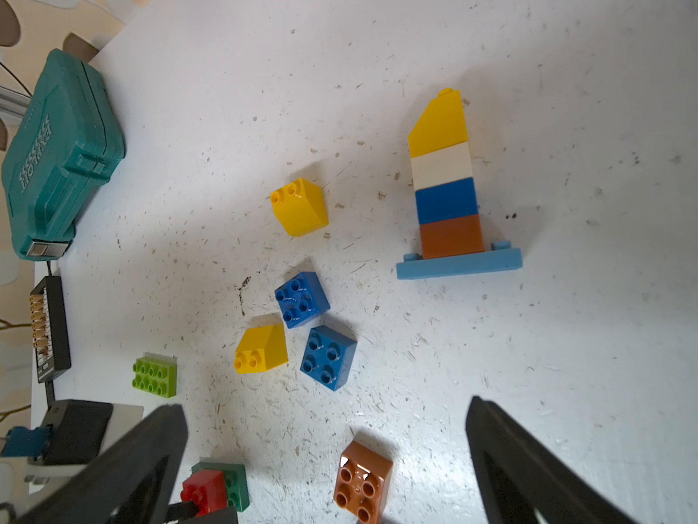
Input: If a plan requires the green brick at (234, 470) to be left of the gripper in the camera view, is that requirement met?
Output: yes
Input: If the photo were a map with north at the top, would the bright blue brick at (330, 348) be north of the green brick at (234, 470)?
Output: yes
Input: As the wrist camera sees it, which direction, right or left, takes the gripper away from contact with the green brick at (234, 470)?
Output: right
